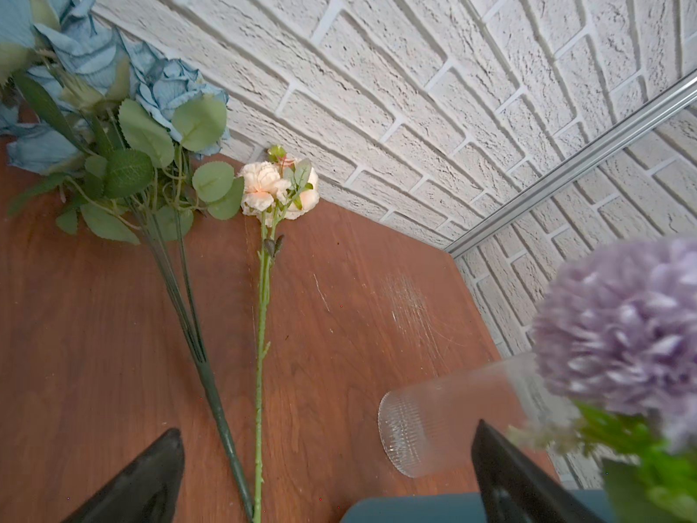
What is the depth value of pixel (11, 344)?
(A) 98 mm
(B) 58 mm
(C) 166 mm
(C) 166 mm
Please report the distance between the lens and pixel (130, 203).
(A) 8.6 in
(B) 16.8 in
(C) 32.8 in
(A) 8.6 in
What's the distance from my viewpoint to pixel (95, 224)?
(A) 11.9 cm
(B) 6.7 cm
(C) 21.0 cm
(C) 21.0 cm
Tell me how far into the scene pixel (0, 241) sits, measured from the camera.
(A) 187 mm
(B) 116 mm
(A) 187 mm
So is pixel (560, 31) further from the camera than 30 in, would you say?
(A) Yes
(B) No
(B) No
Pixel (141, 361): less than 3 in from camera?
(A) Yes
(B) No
(B) No
